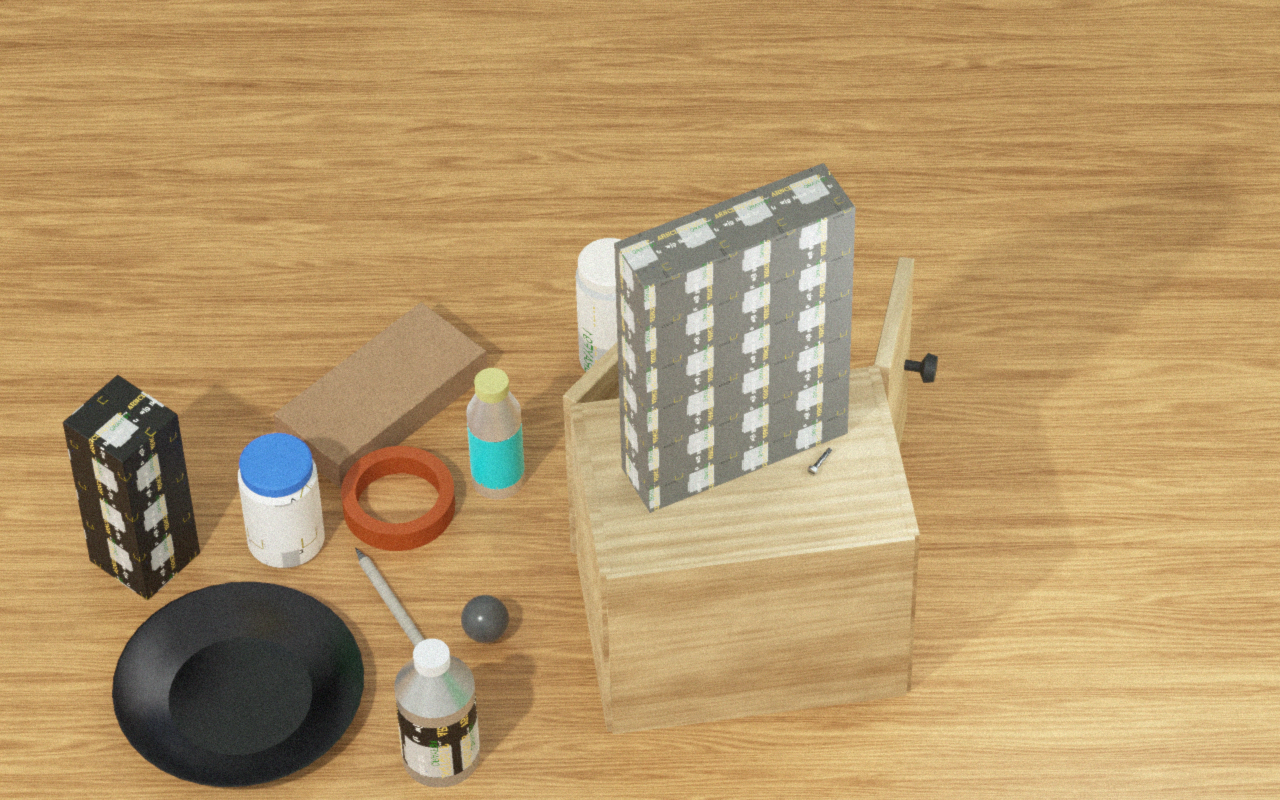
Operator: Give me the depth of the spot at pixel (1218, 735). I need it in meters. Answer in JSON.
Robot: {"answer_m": 3.58}
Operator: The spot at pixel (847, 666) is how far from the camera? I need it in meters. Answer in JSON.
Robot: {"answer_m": 3.56}
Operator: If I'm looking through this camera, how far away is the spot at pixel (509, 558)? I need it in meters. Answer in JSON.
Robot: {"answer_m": 3.71}
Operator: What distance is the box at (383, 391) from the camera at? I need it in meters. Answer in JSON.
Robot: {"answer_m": 3.79}
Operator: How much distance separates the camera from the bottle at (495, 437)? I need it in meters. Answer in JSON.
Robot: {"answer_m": 3.68}
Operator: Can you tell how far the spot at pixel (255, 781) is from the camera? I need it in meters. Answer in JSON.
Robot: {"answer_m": 3.53}
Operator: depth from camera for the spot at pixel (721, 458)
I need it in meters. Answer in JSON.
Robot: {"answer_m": 3.45}
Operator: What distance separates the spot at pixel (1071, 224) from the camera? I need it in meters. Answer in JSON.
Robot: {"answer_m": 3.95}
